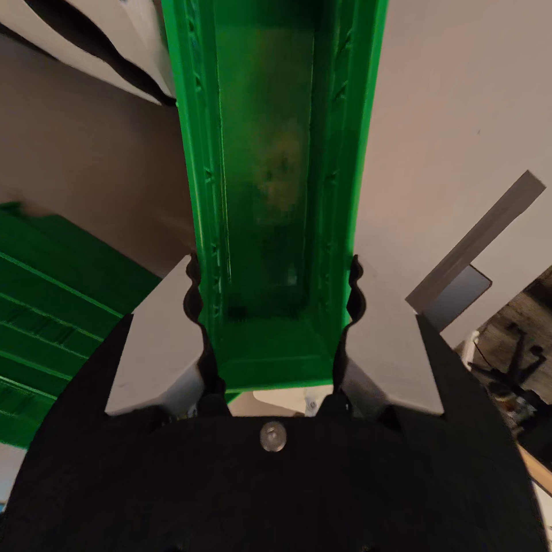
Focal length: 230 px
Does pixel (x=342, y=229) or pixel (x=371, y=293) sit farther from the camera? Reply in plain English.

Comparing pixel (x=371, y=293) and pixel (x=342, y=229), the more distant object is pixel (x=342, y=229).

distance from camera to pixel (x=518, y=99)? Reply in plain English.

By my estimate, pixel (x=518, y=99) is 26.3 cm from the camera.

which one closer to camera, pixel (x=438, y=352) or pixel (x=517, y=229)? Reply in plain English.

Of the two, pixel (x=438, y=352) and pixel (x=517, y=229), the one nearest the camera is pixel (x=438, y=352).

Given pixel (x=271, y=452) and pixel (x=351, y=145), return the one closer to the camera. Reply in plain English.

Measured from the camera, the closer of pixel (x=271, y=452) and pixel (x=351, y=145) is pixel (x=271, y=452).

